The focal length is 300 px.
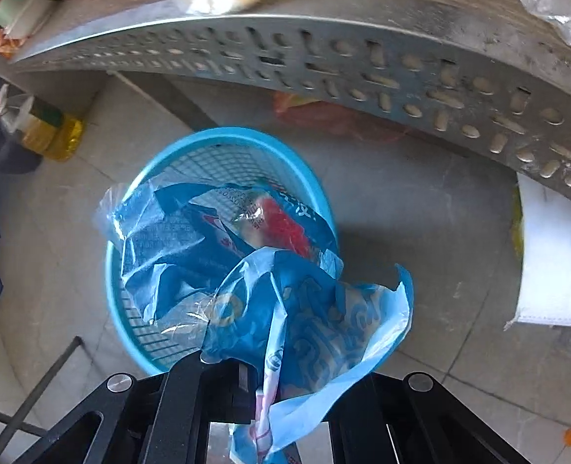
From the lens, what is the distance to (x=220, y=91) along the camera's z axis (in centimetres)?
54.9

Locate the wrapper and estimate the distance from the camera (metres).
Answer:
(313, 317), 0.082 metres

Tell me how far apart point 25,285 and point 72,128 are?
0.552 meters

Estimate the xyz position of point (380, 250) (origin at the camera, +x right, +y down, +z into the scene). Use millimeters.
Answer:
(128, 25, 396)

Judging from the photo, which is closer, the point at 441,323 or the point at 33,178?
the point at 441,323

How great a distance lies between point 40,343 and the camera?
64.5cm

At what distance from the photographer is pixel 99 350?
0.543m

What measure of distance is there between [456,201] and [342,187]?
166 mm

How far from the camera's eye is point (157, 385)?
0.073m

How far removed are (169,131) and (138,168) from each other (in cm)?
10.9

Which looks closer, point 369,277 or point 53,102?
point 369,277

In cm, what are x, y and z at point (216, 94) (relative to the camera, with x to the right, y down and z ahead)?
(-13.6, -27.3, 55.1)

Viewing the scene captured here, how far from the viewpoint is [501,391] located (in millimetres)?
297

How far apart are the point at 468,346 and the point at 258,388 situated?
373 mm

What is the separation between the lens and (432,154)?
384 mm

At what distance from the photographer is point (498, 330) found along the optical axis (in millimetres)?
318

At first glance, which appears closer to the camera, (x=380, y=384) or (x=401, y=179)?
(x=380, y=384)

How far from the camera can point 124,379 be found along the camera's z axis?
0.065 meters
